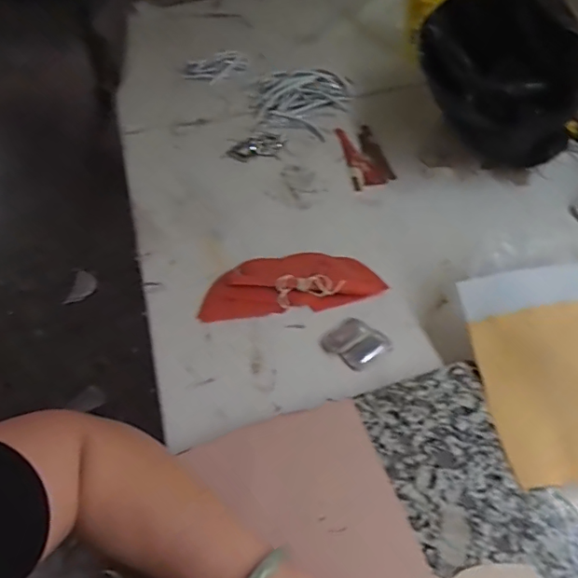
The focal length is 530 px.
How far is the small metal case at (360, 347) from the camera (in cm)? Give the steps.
Endpoints: (320, 341), (391, 344)
True size: about 7.1 cm
Apparent size = sqrt((391 - 320)^2 + (344 - 341)^2) = 71 px
Distance = focal length * true size / apparent size = 530 * 7.1 / 71 = 53.0 cm
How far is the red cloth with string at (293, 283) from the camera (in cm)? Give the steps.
Endpoints: (200, 304), (387, 285)
True size: about 20.7 cm
Apparent size = sqrt((387 - 200)^2 + (304 - 285)^2) = 188 px
Distance = focal length * true size / apparent size = 530 * 20.7 / 188 = 58.4 cm
